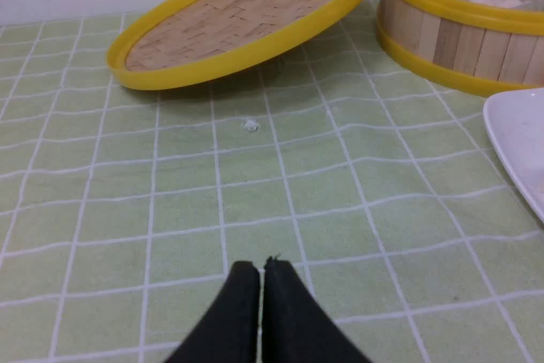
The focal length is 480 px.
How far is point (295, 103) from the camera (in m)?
0.41
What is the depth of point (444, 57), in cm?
40.2
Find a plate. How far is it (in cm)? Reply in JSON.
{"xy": [521, 132], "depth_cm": 34.5}
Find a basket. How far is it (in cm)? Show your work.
Location: (474, 52)
Edge pixels: (474, 93), (491, 6)
Span in pixels = √((491 - 474)² + (93 - 6)²) = 89 px
True span ≈ 6.9 cm
Depth = focal length × true span / span in pixels = 480 × 6.9 / 89 = 37.2 cm
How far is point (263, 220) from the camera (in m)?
0.31
